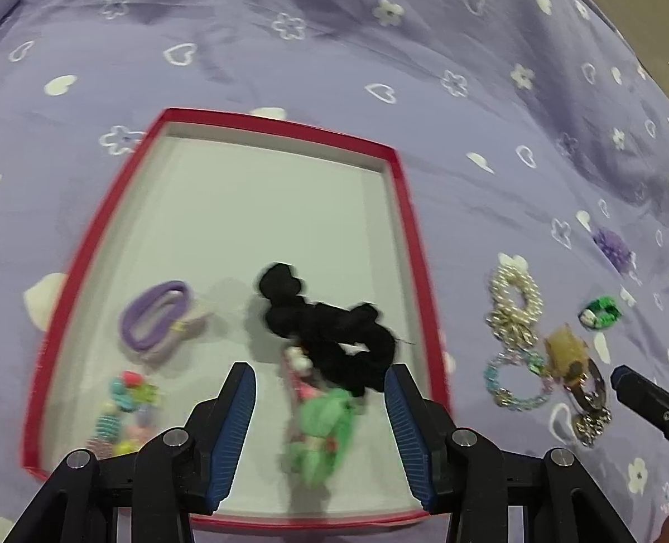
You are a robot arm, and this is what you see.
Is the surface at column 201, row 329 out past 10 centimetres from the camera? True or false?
True
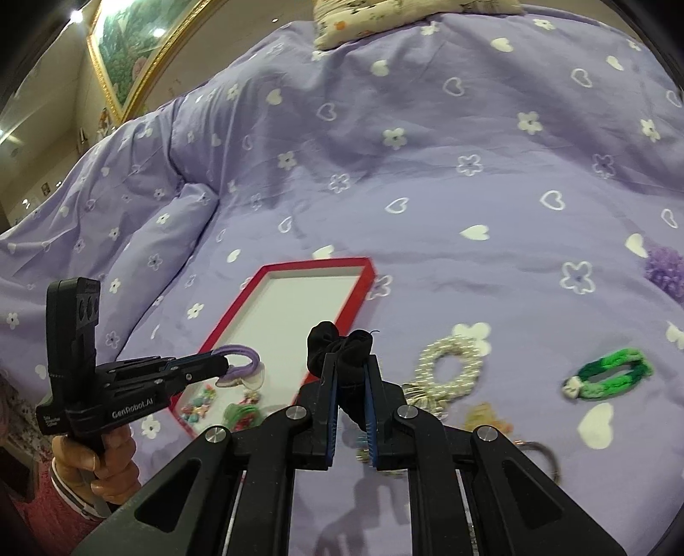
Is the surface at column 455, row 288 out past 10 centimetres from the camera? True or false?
True
